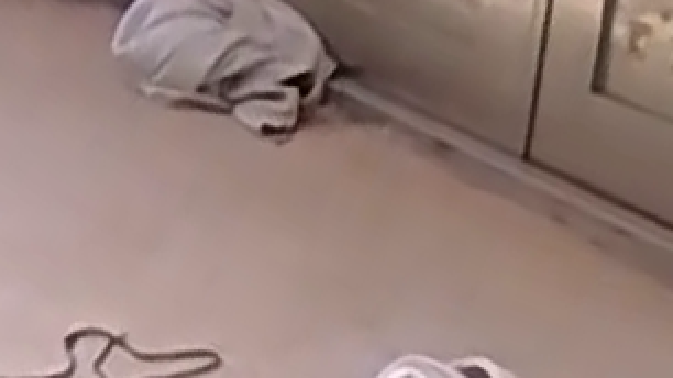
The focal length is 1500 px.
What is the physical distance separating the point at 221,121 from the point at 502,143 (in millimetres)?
495

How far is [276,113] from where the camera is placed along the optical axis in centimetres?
240.8

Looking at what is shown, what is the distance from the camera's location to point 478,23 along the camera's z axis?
97.97 inches

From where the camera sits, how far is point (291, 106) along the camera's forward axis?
2401mm

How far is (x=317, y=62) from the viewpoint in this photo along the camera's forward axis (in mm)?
2438

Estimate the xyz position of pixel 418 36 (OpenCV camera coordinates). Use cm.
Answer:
(14.6, -27.0, 265.9)

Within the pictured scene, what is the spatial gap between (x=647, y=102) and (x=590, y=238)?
0.200 metres

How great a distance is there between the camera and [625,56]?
2089 millimetres

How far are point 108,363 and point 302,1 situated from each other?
1288 millimetres

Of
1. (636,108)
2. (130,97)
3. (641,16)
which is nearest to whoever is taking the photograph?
(636,108)

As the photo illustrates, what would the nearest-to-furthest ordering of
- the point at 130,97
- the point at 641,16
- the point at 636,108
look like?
the point at 636,108, the point at 641,16, the point at 130,97

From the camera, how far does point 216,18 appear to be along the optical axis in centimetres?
259.1

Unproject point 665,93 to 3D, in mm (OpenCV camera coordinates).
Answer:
(442, -128, 2011)

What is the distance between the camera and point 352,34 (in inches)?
109.83

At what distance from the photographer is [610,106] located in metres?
2.088

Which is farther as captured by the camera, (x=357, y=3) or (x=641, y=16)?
(x=357, y=3)

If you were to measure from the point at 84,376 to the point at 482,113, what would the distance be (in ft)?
3.352

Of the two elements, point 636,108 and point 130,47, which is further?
point 130,47

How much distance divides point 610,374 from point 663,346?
0.082m

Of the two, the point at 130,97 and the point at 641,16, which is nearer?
the point at 641,16

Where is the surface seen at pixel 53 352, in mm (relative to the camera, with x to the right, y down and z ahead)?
(-315, 183, 1665)

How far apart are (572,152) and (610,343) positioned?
0.377 meters

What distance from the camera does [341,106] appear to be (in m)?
2.424
